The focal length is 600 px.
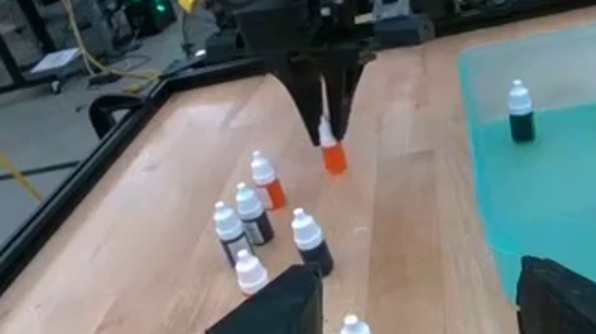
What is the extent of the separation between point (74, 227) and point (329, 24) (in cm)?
30.5

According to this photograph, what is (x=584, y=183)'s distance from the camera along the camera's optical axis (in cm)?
39.1

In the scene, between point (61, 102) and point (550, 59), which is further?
point (61, 102)

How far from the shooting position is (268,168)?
49.6 cm

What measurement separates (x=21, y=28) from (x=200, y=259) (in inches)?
171.16

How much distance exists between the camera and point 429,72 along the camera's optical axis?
0.639m

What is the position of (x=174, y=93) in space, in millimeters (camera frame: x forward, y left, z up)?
(830, 165, 100)

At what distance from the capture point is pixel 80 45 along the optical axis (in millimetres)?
4204

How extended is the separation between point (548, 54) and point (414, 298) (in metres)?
0.245

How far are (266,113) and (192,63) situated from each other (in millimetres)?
224

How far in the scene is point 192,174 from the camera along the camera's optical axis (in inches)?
23.30

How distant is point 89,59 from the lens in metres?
4.158

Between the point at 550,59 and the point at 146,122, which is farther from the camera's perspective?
the point at 146,122

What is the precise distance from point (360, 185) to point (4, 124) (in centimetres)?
389.2

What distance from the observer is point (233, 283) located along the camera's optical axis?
41.8 centimetres

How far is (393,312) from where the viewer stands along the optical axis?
0.344 metres

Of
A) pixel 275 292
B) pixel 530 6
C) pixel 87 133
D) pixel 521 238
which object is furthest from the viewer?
pixel 87 133

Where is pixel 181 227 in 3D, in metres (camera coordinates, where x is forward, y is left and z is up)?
(0.506, 0.095, -0.051)

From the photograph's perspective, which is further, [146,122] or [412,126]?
[146,122]

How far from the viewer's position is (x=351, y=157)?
20.58 inches

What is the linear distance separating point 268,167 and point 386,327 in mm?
200

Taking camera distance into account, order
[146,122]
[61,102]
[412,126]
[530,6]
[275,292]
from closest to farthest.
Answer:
[275,292] → [412,126] → [530,6] → [146,122] → [61,102]

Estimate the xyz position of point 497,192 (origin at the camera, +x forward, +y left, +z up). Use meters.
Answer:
(0.413, -0.142, -0.018)
